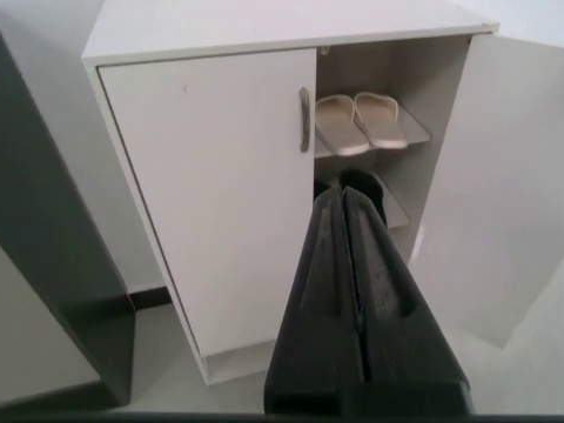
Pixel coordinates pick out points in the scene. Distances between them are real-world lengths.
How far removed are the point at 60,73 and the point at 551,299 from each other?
134.5 centimetres

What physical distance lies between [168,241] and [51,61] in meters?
0.37

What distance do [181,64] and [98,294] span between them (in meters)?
0.60

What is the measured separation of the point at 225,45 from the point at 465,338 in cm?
94.4

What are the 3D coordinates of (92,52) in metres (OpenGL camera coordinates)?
(-0.205, 0.173, -0.432)

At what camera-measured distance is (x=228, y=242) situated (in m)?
0.64

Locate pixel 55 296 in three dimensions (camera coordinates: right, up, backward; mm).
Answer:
(-376, -143, -663)

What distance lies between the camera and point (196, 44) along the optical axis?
446 millimetres

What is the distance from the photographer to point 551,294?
1078 mm

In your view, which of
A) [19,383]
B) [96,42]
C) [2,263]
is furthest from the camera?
[19,383]

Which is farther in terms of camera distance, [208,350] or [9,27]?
[208,350]

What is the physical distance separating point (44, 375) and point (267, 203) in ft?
1.83

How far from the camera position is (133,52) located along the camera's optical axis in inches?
17.02

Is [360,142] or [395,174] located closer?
[360,142]

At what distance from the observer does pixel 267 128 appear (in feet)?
1.72

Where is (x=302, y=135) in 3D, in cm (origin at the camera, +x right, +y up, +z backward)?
(3.0, 10.7, -54.1)

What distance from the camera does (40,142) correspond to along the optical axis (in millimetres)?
705

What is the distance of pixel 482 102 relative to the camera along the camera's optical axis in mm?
564

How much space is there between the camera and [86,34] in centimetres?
65.9

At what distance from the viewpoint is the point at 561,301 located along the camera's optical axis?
1066 millimetres

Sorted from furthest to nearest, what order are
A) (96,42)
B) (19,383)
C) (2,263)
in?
(19,383), (2,263), (96,42)

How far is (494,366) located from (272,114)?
0.89m
